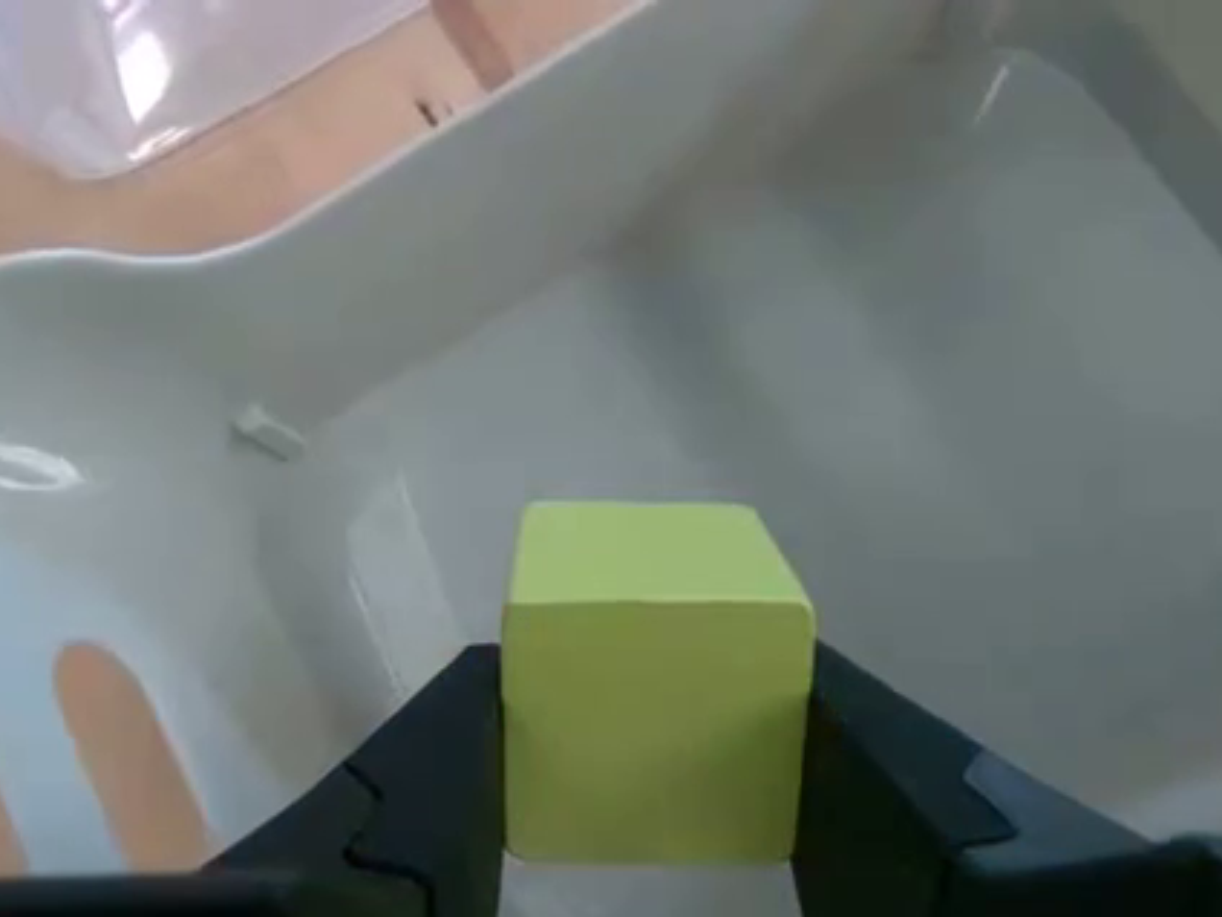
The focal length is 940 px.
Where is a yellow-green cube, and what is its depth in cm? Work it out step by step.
Pixel: (655, 653)
Edge pixels: (502, 683), (808, 683)
Span in pixels = 808 - 502 = 306 px
Actual span ≈ 3.0 cm
Depth = focal length * actual span / span in pixels = 940 * 3.0 / 306 = 9.2 cm
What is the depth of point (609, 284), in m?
0.180
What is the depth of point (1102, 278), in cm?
16.9
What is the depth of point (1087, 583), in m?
0.161
